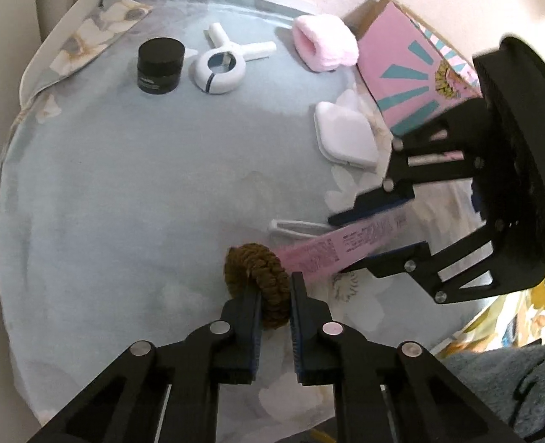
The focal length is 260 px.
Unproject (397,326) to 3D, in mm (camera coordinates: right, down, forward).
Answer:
(104, 88, 185)

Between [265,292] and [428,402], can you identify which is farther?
[265,292]

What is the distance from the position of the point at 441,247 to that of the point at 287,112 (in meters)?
0.213

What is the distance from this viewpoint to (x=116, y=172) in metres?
0.143

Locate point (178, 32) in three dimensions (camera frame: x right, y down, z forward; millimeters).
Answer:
(-97, -193, 200)

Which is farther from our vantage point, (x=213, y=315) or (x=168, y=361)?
(x=213, y=315)

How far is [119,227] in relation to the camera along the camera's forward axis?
0.135 meters

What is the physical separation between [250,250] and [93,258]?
9.5 centimetres

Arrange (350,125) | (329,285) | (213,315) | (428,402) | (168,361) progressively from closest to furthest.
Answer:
(428,402)
(168,361)
(213,315)
(329,285)
(350,125)

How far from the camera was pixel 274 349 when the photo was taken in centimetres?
14.6

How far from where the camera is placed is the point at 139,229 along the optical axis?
139mm

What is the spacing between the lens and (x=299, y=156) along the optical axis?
0.660 feet

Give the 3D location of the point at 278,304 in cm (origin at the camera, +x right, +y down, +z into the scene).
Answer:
(0.2, 3.4, 10.4)

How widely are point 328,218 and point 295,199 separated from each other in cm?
2.8

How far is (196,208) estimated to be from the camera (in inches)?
6.18

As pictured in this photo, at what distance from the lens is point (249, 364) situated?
6.5cm

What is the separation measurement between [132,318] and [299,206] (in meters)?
0.133

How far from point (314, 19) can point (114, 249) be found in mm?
295

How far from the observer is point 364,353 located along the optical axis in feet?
0.208

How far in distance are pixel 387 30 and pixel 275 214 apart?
27.6cm

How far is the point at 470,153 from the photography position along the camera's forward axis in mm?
113

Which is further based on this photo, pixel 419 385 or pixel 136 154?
pixel 136 154

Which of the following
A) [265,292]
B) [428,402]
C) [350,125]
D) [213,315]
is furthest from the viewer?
[350,125]
